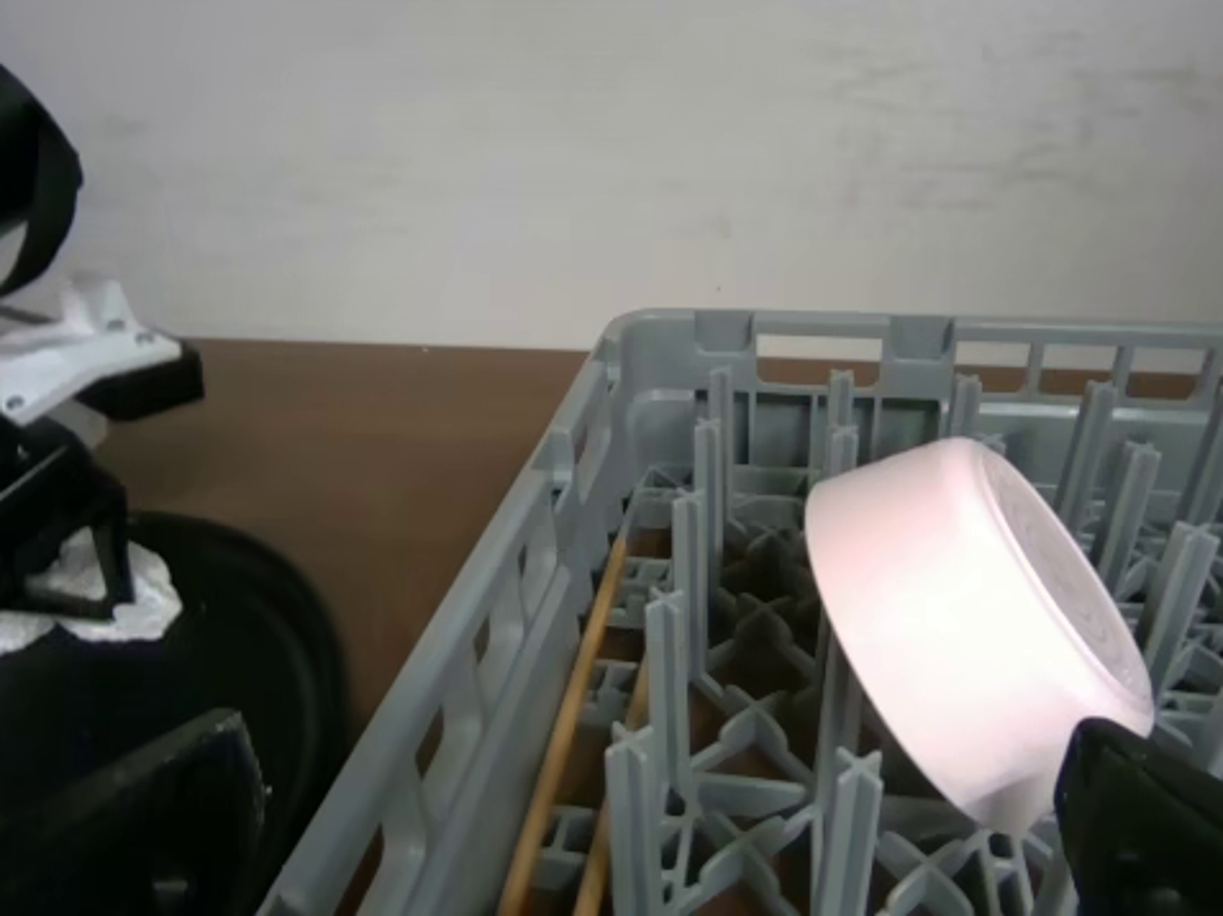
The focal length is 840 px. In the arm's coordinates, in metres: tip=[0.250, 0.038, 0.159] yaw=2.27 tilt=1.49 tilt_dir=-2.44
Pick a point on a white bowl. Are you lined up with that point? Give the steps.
White bowl: at (970, 606)
Spot straight below the gripper: below the picture
Gap right in the picture: about 0.080 m
Gap up in the picture: about 0.101 m
Picture right, in the arm's axes = (cos(yaw), sin(yaw)) = (cos(2.27), sin(2.27)) = (-0.644, 0.765)
Picture up, in the arm's axes = (-sin(yaw), cos(yaw)) = (-0.765, -0.644)
Move = gap right * picture right + gap up * picture up = 0.080 * (-0.644, 0.765) + 0.101 * (-0.765, -0.644) = (-0.129, -0.004) m
Goal = tip + move = (0.250, 0.038) + (-0.129, -0.004) = (0.121, 0.034) m
Distance to move = sqrt((-0.129)^2 + (-0.004)^2) = 0.129 m
Lined up (within 0.02 m)? 0.129 >= 0.02, so no
